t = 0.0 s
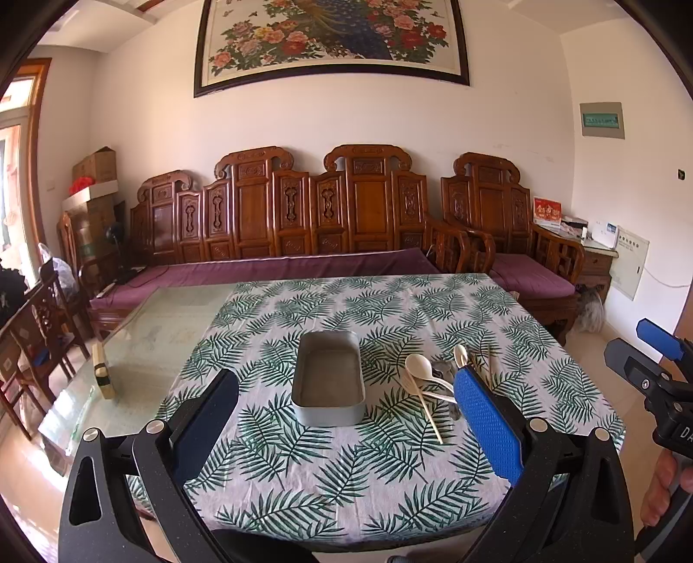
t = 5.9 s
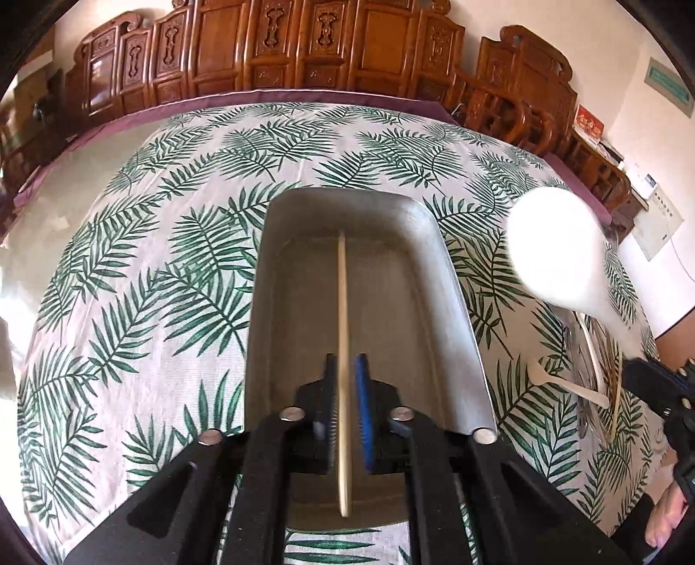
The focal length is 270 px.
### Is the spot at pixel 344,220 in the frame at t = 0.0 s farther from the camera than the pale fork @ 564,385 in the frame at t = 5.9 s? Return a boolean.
true

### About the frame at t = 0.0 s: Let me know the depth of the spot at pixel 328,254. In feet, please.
5.0

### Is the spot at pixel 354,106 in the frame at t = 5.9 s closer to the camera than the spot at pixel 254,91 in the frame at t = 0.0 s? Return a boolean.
true

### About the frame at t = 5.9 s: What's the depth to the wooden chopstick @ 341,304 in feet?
0.6

